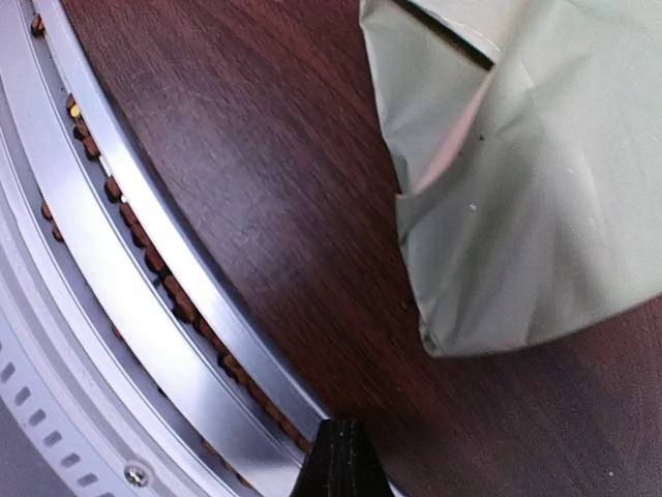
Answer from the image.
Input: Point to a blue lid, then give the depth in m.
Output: blue lid not found
Input: Where in the image can you see a metal rail?
Output: (157,240)
